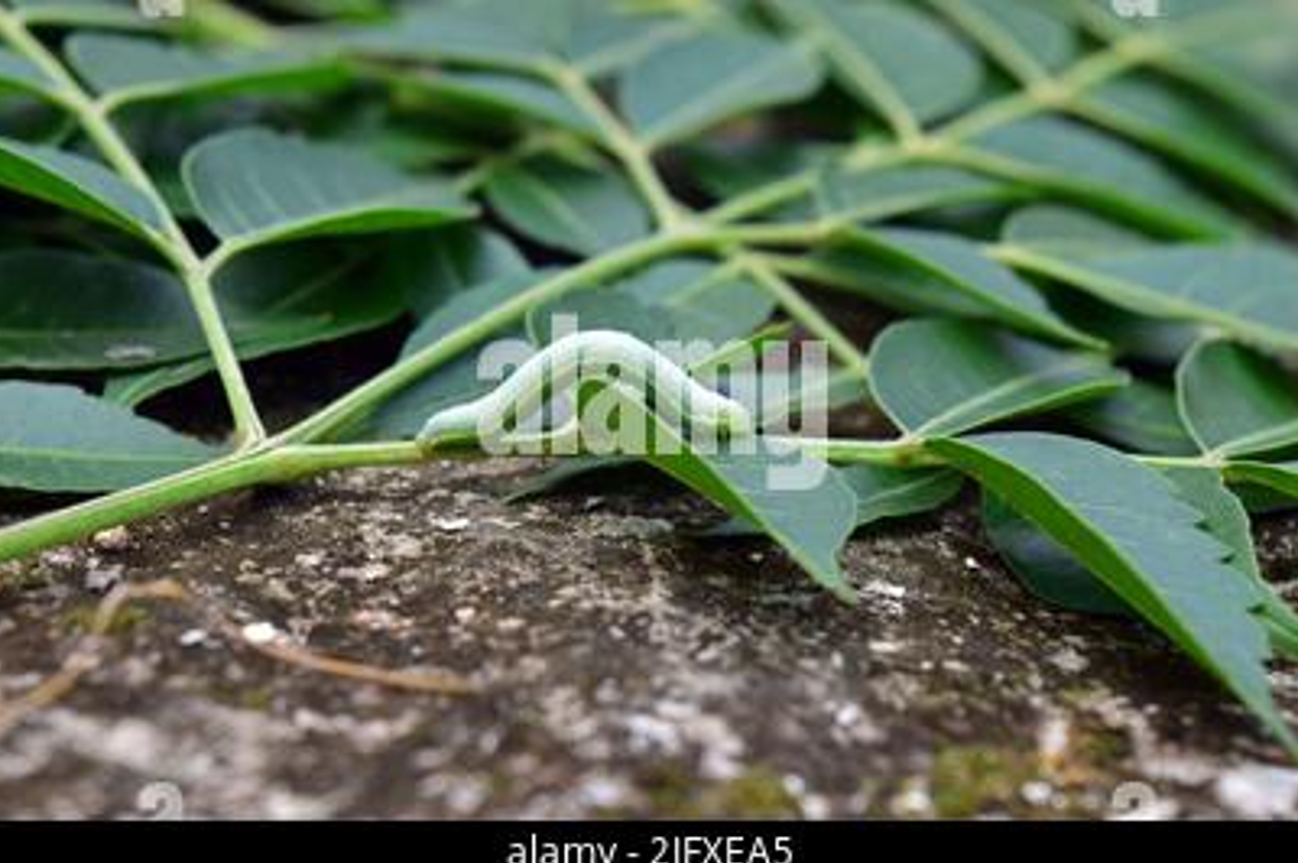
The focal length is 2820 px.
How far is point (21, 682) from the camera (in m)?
0.23
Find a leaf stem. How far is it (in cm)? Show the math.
Position in the image: (618, 144)
Edges: (556, 63), (679, 225)
Size in the image = √((679 − 556)² + (225 − 63)²) = 203 px
Real size ≈ 2.4 cm
Distance = focal length × real size ÷ size in the image = 2820 × 2.4 ÷ 203 = 33.3 cm
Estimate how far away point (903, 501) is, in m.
0.27
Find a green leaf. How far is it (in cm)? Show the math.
Position in the image: (303, 303)
Edges: (105, 390), (446, 244)
Size in the image = √((446 − 105)² + (390 − 244)²) = 371 px
Real size ≈ 3.9 cm
Distance = focal length × real size ÷ size in the image = 2820 × 3.9 ÷ 371 = 29.6 cm
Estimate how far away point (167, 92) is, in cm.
31.3
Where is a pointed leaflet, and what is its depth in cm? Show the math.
Position in the image: (734, 478)
Edges: (579, 397), (848, 536)
Size in the image = √((848 − 579)² + (536 − 397)²) = 303 px
Real size ≈ 2.6 cm
Distance = focal length × real size ÷ size in the image = 2820 × 2.6 ÷ 303 = 24.2 cm
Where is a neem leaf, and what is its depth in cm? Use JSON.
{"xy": [1137, 549], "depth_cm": 23.7}
